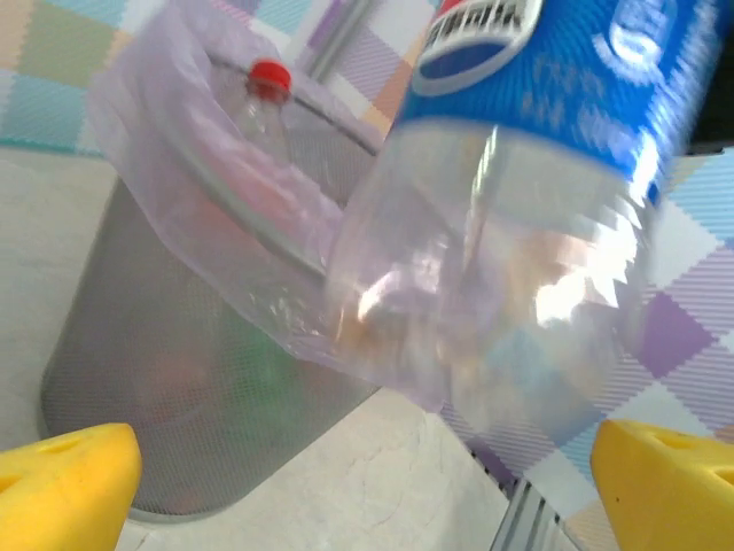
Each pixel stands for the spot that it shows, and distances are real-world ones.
Prompt: Pixel x=487, y=175 and pixel x=473, y=111: distance?
Response: About 1.7cm.

Prompt: Measure pixel x=523, y=487 to pixel x=143, y=60, straight line.
Response: About 73.0cm.

Prompt: Which of the two, pixel x=289, y=153 or pixel x=487, y=175, is further from the camera?
Response: Pixel x=289, y=153.

